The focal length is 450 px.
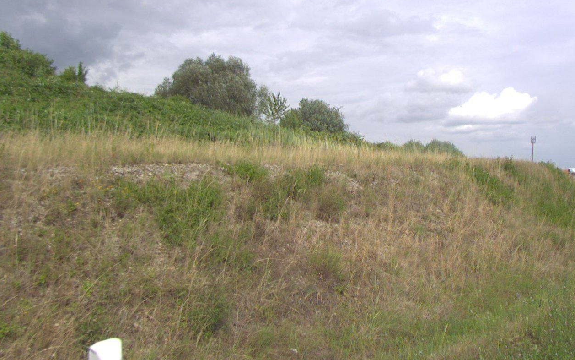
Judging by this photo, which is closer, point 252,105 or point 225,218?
point 225,218

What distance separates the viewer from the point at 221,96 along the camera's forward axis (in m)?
64.8

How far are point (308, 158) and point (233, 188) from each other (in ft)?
10.2

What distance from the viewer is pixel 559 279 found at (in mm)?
9066

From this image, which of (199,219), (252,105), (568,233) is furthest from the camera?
(252,105)

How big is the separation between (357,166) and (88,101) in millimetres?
14305

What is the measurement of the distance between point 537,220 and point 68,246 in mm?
13110

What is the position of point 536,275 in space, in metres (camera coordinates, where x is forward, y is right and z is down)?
(8.97, 5.07, 1.86)

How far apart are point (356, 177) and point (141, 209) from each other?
576 cm

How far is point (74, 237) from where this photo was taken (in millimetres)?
5527

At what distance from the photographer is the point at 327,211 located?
8.31 metres

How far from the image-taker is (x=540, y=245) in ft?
37.3

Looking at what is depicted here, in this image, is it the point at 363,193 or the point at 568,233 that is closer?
the point at 363,193

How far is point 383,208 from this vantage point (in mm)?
9512

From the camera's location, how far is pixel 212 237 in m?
6.35

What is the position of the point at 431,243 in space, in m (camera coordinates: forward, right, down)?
(9.02, 2.91, 1.23)

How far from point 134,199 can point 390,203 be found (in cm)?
559

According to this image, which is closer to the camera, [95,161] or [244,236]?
[244,236]

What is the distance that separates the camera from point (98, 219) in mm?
5944

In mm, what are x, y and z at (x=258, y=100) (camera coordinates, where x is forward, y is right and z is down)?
(71935, -4539, -11935)

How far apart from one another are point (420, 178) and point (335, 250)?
600cm

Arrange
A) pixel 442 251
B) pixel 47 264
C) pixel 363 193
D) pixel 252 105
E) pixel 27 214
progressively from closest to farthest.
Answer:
pixel 47 264, pixel 27 214, pixel 442 251, pixel 363 193, pixel 252 105

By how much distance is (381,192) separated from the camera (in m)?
10.3
